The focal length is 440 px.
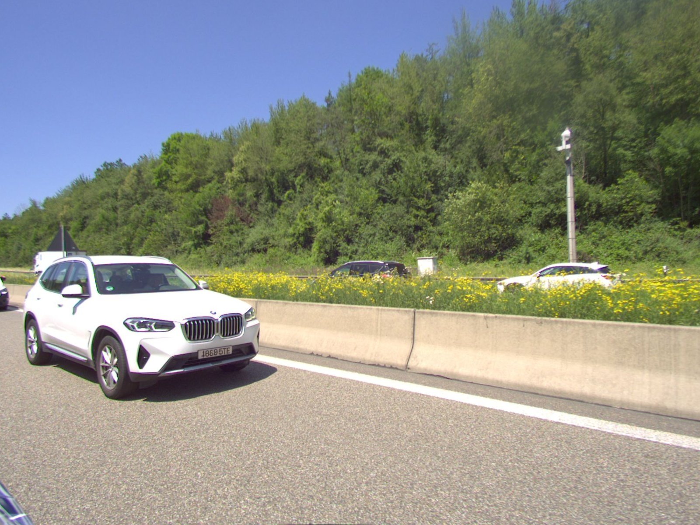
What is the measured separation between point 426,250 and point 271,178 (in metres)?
36.8

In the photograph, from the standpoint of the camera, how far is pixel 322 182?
5561 centimetres

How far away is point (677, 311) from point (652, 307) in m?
0.33

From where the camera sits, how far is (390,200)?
4252cm

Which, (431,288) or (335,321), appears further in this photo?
(335,321)

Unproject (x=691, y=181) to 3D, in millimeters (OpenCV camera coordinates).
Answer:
(20987, -4870, 27931)

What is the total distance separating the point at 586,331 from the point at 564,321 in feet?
0.78

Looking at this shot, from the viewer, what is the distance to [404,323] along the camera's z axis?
6.31 metres

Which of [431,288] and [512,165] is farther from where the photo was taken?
[512,165]

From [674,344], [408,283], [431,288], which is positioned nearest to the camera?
[674,344]

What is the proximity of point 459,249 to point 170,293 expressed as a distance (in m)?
31.5

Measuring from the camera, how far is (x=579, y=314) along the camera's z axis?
17.3 feet

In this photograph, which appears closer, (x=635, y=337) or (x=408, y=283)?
(x=635, y=337)

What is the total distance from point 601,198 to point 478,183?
809cm

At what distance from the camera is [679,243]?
26199 mm

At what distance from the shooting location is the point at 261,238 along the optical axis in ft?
174

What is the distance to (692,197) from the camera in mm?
28516

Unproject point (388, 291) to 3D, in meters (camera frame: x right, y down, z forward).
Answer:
(0.63, 0.46, 7.27)

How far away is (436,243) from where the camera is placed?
36.1 m

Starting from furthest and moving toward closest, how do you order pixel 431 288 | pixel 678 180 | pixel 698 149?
1. pixel 678 180
2. pixel 698 149
3. pixel 431 288

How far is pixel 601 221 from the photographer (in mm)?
30900

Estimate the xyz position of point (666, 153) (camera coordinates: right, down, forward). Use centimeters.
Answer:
(1905, -637, 2725)

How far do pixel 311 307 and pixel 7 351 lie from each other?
5.80 metres
